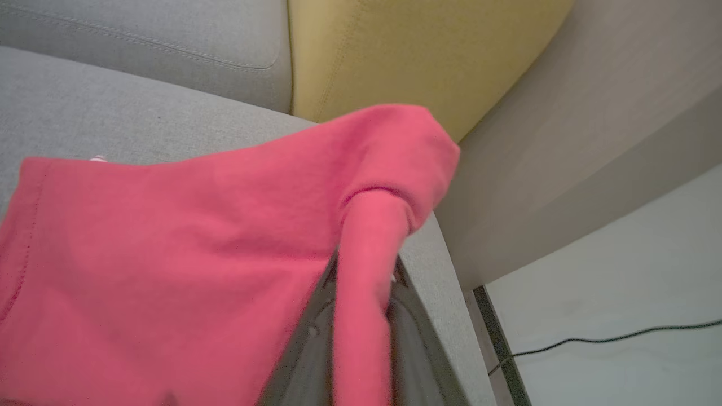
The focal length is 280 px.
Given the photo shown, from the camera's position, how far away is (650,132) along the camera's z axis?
0.29m

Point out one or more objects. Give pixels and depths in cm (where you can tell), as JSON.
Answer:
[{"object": "red garment", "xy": [170, 237]}, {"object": "grey sofa cushion", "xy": [112, 101], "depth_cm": 23.5}]

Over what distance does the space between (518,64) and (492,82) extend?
40mm

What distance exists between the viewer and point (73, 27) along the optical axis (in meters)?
0.30

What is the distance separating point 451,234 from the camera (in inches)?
21.22

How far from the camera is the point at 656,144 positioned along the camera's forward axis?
29.8cm

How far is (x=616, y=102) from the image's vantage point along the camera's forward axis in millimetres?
318

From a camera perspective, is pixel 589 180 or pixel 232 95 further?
pixel 232 95

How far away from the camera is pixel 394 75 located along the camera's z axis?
37.8 cm

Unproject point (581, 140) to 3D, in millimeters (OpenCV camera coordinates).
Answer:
(284, -110, 351)

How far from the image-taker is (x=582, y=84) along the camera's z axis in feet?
1.16

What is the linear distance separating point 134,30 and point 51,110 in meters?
0.21

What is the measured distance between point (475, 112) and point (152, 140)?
445 mm

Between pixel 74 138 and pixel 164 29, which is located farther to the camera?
pixel 164 29

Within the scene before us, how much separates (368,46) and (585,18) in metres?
0.30

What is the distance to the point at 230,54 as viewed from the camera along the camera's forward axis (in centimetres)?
39.8

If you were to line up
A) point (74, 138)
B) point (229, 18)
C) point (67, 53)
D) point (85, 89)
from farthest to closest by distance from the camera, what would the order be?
point (229, 18), point (67, 53), point (85, 89), point (74, 138)

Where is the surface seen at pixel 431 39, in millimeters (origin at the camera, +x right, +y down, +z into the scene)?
(88, -233, 345)
